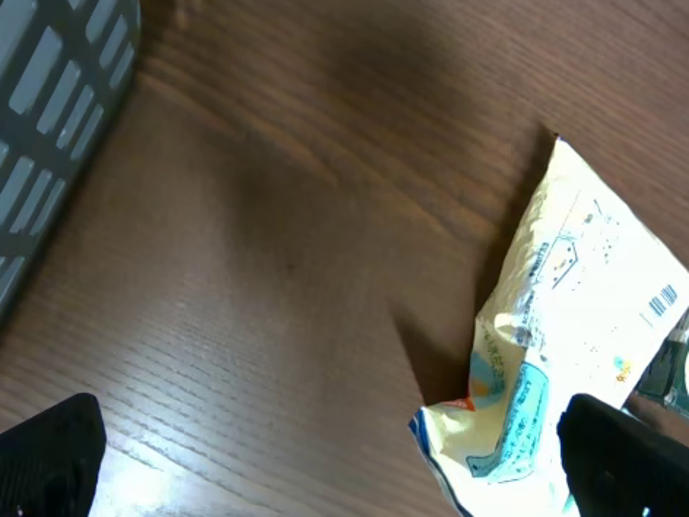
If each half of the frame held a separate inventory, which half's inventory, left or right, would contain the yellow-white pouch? Right.
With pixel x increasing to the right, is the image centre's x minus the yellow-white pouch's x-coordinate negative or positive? Negative.
